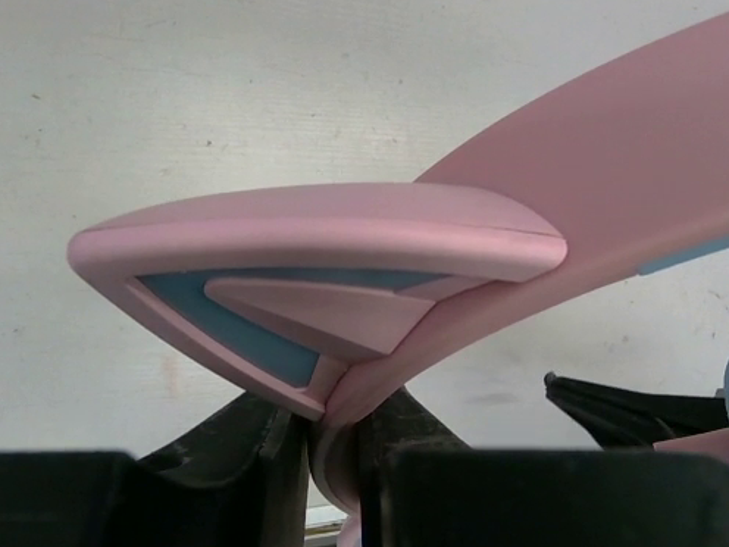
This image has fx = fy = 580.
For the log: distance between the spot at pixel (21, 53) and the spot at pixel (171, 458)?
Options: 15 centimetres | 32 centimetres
32 centimetres
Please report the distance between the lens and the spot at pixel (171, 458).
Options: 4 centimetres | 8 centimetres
8 centimetres
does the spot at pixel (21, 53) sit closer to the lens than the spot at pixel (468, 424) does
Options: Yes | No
Yes
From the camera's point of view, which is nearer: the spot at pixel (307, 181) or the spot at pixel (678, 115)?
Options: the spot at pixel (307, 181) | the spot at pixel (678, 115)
the spot at pixel (678, 115)
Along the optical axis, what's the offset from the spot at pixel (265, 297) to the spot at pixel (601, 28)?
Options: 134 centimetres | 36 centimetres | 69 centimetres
36 centimetres
